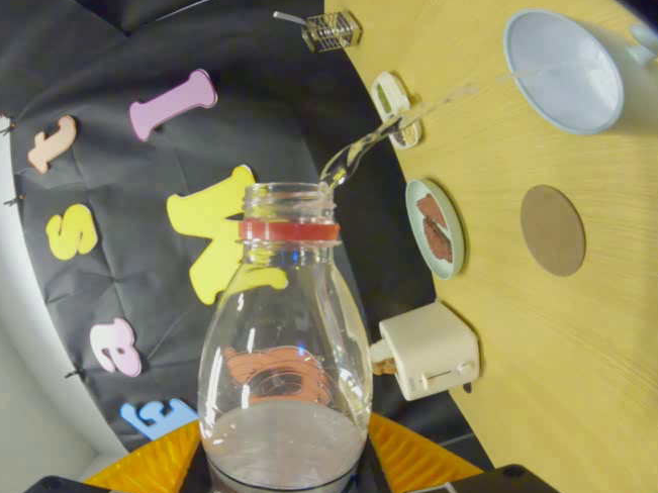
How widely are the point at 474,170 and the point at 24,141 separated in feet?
5.149

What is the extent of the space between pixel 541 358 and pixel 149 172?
1026 millimetres

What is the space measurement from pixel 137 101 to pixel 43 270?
82.5 cm

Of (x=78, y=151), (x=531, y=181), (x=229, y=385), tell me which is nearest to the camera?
(x=229, y=385)

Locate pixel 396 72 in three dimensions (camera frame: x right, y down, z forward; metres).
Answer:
(0.129, -0.350, 0.496)

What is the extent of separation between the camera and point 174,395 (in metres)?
0.931

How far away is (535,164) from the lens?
263 mm

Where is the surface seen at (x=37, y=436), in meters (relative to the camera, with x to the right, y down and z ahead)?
(-1.407, 1.045, 0.867)

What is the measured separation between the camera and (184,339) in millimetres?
896

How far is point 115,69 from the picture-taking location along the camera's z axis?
813mm

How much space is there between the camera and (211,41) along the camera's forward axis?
0.780m

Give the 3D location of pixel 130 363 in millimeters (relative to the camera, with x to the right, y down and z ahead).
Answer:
(-687, 459, 940)

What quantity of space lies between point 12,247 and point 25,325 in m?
0.452

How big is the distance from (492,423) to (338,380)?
59.0 centimetres

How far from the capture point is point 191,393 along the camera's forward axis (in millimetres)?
918

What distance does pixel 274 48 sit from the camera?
0.770 meters

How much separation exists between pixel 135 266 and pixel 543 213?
1015 mm

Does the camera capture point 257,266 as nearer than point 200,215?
Yes

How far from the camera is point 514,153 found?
11.53 inches

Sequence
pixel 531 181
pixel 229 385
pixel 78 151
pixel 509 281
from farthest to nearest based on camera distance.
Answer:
pixel 78 151, pixel 509 281, pixel 531 181, pixel 229 385

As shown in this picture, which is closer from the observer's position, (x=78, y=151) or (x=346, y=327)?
(x=346, y=327)

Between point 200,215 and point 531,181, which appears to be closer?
point 531,181

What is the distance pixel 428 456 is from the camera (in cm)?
8.5
